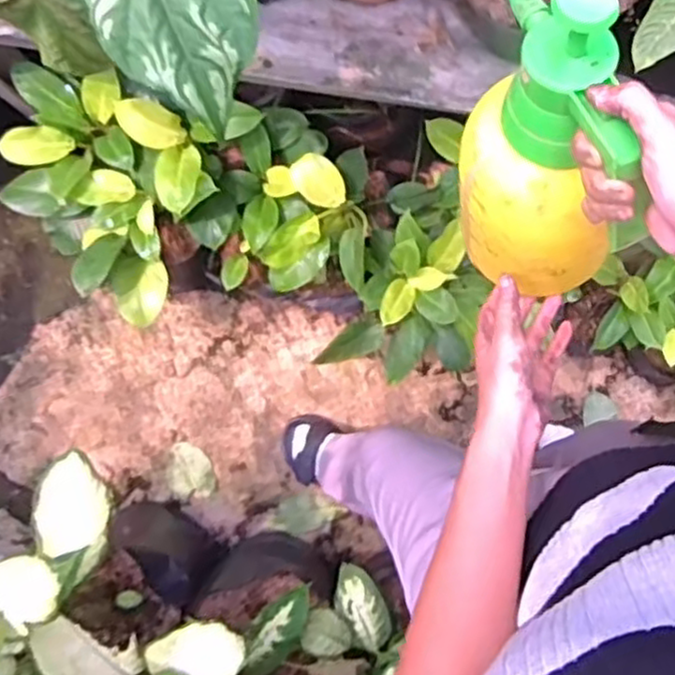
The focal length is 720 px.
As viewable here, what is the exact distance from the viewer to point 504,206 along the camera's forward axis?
45.5 centimetres

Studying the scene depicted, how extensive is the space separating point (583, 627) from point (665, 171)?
20.8 cm

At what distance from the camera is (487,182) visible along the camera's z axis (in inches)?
17.87

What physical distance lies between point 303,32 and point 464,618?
2.347 ft

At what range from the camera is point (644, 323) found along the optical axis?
1.062 meters

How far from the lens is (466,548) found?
0.465 m

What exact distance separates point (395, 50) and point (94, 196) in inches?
21.02

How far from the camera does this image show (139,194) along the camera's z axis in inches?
45.83

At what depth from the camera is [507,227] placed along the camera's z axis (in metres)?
0.470

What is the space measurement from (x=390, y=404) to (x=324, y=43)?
64.0cm

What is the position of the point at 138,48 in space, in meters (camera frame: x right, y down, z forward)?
(-0.107, -0.162, 0.409)

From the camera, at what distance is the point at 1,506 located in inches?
53.34

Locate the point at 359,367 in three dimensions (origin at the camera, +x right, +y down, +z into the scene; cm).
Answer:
(4.8, 4.4, 131.6)

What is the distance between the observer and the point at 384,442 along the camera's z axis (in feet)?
2.785

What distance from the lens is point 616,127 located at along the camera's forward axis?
35.1 centimetres

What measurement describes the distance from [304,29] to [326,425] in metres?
0.668

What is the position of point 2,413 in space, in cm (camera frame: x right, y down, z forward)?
(-52.8, 10.6, 135.4)

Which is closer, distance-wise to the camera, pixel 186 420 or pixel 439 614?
pixel 439 614

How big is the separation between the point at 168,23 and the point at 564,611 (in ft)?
1.166
